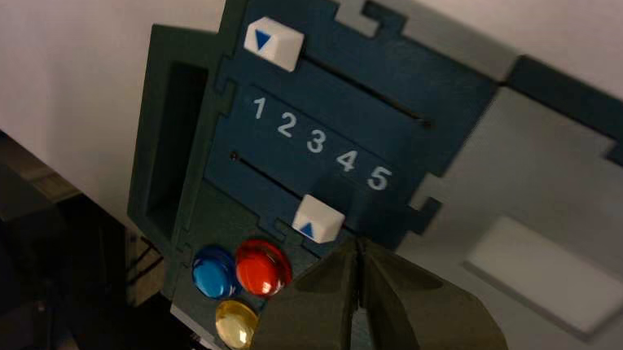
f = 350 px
<question>Please compute the straight-line distance between the red btn at x=262, y=269 and the bottom slider at x=318, y=220. Tell me briefly.</question>
<answer>Just about 1.9 inches.</answer>
<question>Estimate depth: the top slider at x=274, y=45. Tell me briefly.</question>
<answer>Depth: 4.8 inches.</answer>
<question>What's the camera's distance to the bottom slider at x=318, y=220? Tell me briefly.</question>
<answer>That's 5.5 inches.</answer>
